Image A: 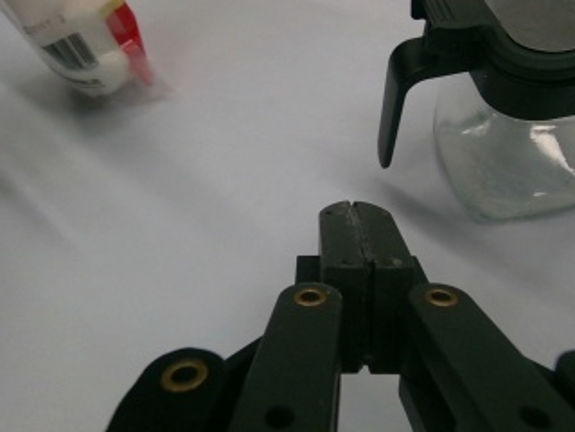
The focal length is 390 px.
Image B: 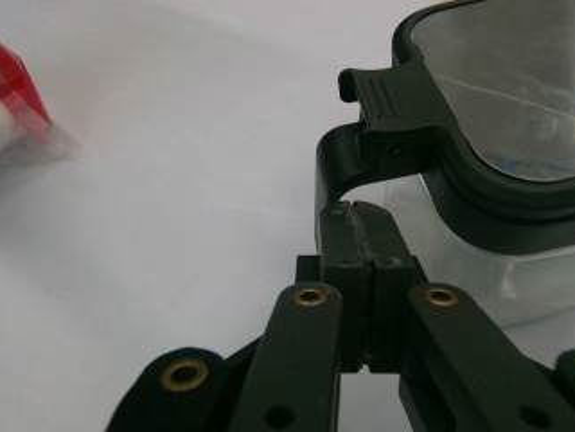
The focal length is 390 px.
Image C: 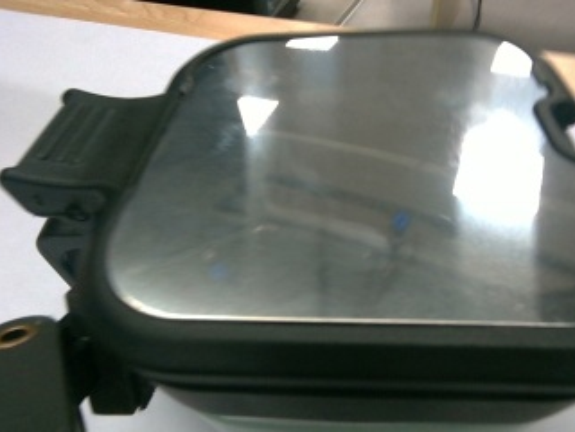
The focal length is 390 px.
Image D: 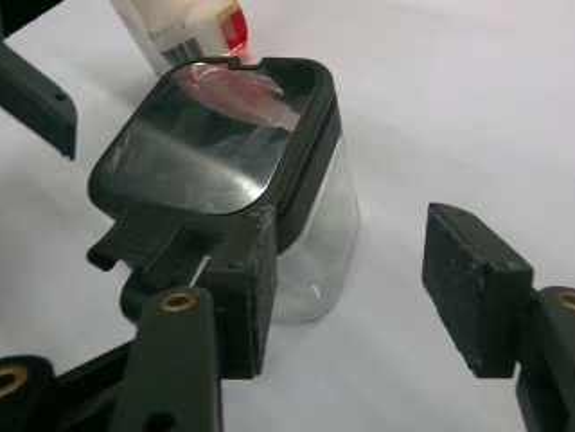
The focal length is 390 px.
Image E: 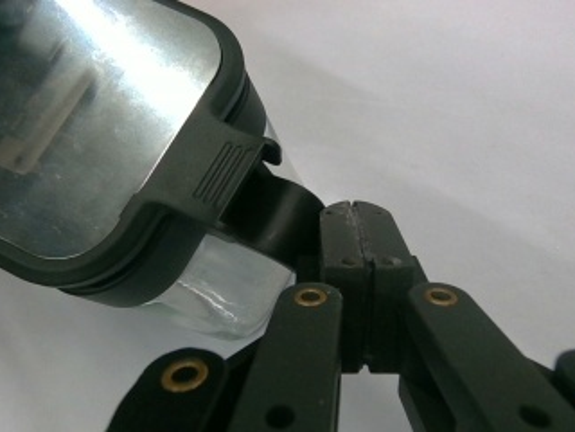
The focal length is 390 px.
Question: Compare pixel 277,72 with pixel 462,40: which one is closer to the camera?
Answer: Weighing pixel 277,72 against pixel 462,40 for camera distance, the nearer is pixel 462,40.

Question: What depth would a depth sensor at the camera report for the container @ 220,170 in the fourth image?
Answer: Relative to the camera, the container @ 220,170 in the fourth image sits at a depth of 4.9 inches.

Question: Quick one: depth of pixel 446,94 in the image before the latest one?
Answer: The range from the camera to pixel 446,94 in the image before the latest one is 9.2 inches.

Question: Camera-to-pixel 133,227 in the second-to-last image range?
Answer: The z-distance from the camera to pixel 133,227 in the second-to-last image is 4.6 inches.

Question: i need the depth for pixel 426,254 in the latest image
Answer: Relative to the camera, pixel 426,254 in the latest image sits at a depth of 6.0 inches.

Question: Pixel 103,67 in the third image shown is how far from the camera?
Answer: The camera sees pixel 103,67 in the third image shown at a depth of 10.8 inches.

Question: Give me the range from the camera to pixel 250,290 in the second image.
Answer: Pixel 250,290 in the second image lies at roughly 6.6 inches from the camera.

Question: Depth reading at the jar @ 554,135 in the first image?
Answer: Seen from the camera, the jar @ 554,135 in the first image lies at a depth of 7.4 inches.

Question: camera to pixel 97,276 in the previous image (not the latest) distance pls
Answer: The depth of pixel 97,276 in the previous image (not the latest) is 9.0 inches.

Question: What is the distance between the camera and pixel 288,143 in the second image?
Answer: The camera sees pixel 288,143 in the second image at a depth of 8.3 inches.

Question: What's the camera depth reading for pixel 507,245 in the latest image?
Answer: The camera's distance to pixel 507,245 in the latest image comes out to 5.6 inches.

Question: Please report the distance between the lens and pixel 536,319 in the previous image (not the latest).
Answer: Pixel 536,319 in the previous image (not the latest) is at a depth of 2.5 inches.

